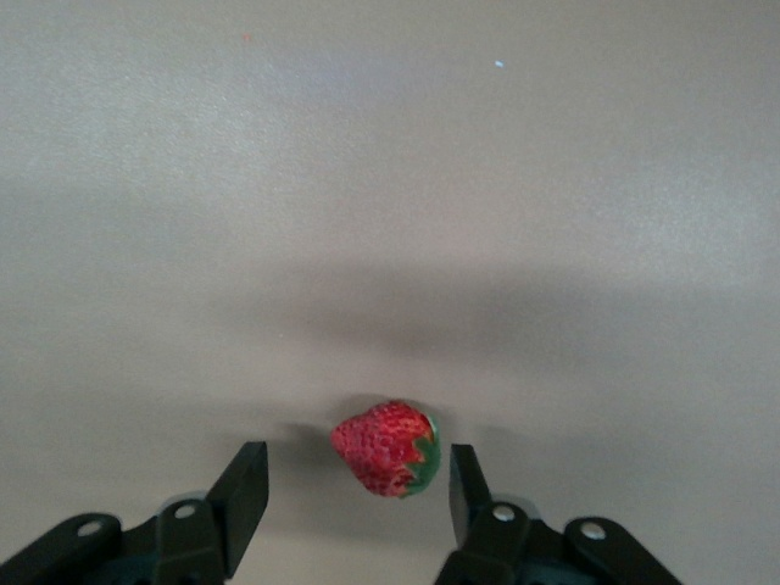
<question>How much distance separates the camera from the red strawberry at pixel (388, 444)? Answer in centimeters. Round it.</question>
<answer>It's about 15 cm away.</answer>
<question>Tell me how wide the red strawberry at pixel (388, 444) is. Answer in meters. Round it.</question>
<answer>0.03 m, roughly.</answer>
